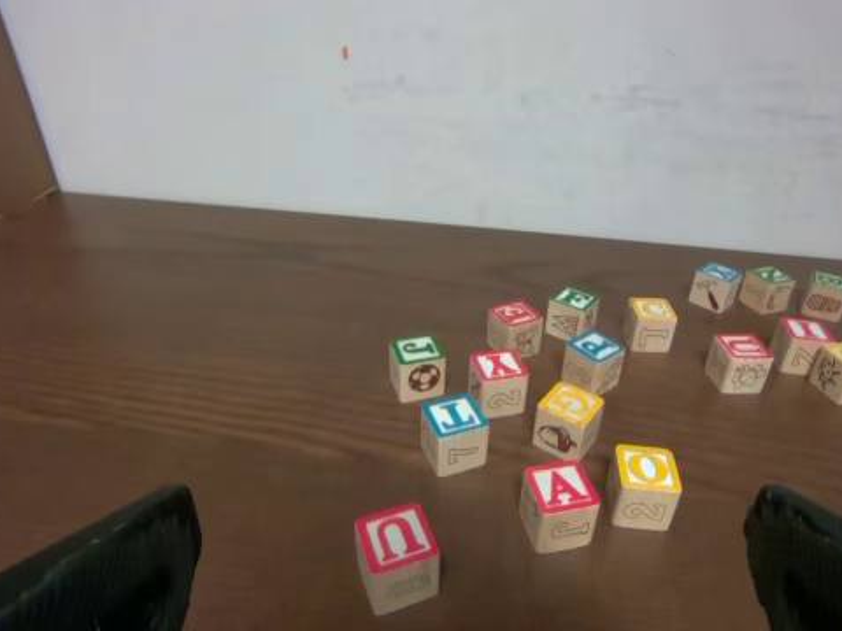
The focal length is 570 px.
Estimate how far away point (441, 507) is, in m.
0.300
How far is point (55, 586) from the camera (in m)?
0.065
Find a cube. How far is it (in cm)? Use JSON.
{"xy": [642, 488], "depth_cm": 27.9}
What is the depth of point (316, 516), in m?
0.292
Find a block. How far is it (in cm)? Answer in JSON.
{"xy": [560, 502], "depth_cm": 26.9}
